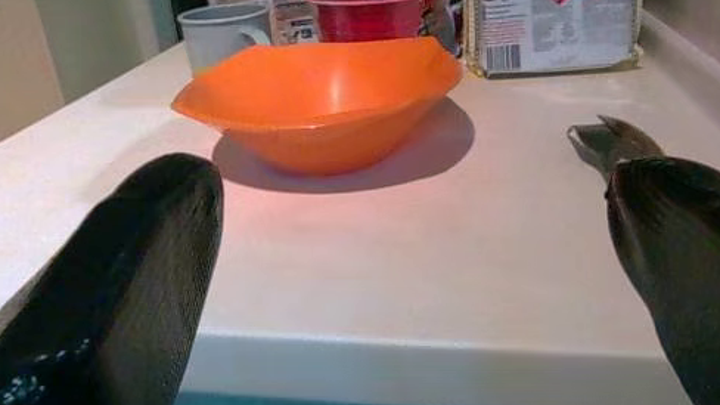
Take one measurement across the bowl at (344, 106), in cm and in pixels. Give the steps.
Physical size ≈ 14.9 cm
Endpoints: (184, 116), (442, 101)
Size in the image = √((442 - 184)² + (116 - 101)²) = 258 px
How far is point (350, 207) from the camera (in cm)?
34.1
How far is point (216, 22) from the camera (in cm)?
50.6
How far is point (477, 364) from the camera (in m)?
0.230
